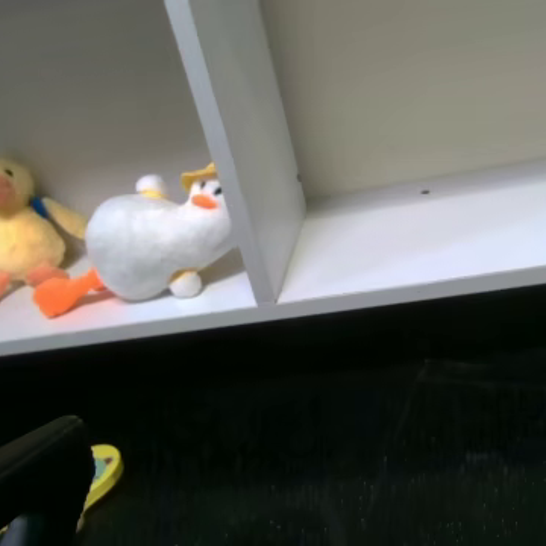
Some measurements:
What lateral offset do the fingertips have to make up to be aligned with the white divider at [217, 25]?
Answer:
2.7 inches to the left
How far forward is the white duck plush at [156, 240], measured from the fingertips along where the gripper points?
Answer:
9.1 inches
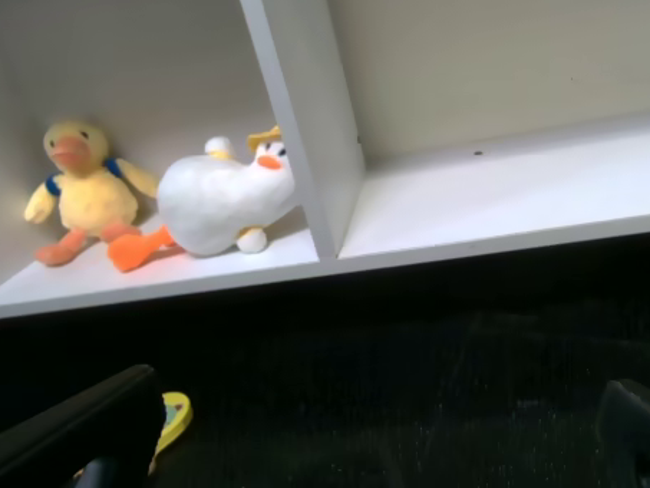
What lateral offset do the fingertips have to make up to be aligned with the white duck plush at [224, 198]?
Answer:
4.7 inches to the left
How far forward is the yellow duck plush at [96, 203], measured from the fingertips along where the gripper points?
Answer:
12.2 inches
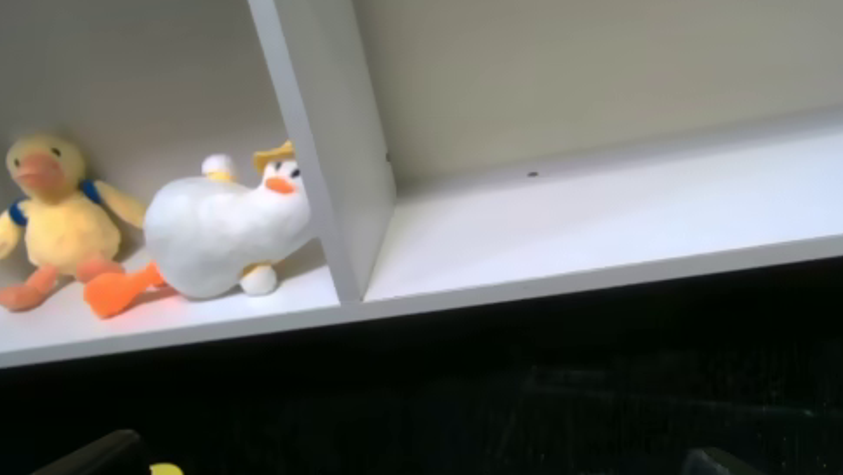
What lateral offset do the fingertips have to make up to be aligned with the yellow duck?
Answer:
10.7 inches to the left
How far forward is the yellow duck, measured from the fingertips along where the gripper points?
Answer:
12.3 inches
